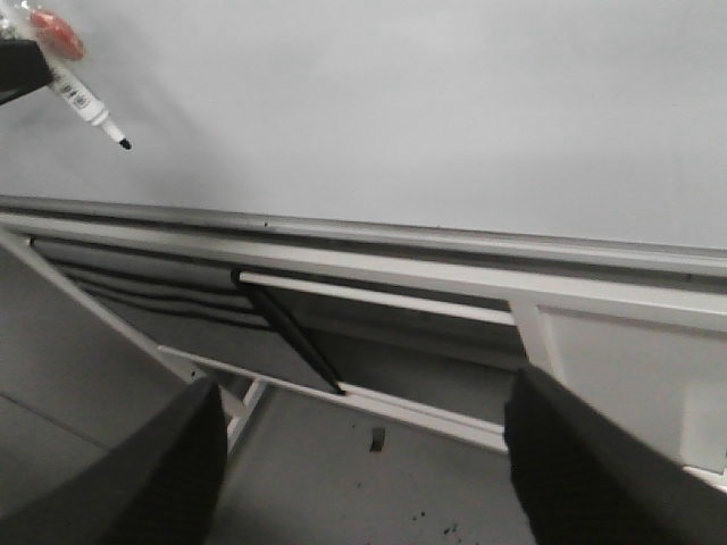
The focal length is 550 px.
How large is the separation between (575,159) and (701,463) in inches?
15.88

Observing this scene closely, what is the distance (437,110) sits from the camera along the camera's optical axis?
0.284 metres

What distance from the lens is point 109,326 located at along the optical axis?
106.5 centimetres

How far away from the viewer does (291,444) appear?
131.7 cm

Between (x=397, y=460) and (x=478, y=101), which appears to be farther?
(x=397, y=460)

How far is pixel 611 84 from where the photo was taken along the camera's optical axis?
235 mm

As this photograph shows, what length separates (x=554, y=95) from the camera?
25.1 centimetres

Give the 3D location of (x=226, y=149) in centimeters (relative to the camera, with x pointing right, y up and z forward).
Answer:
(-9.8, 7.8, 38.8)

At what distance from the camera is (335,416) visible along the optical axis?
4.328ft

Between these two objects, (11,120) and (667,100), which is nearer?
(667,100)

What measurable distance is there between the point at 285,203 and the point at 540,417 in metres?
0.342

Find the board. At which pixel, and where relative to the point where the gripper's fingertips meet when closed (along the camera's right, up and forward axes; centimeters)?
(432, 102), offset (3.2, 11.1, 16.4)

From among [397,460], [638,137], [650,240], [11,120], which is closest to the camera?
[638,137]

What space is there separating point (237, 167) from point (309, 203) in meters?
0.057

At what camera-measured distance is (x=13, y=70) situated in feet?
0.871

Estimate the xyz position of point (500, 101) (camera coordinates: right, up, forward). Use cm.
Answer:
(6.3, 7.5, 26.4)

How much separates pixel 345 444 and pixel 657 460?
1257 mm

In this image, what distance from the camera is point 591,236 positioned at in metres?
0.314
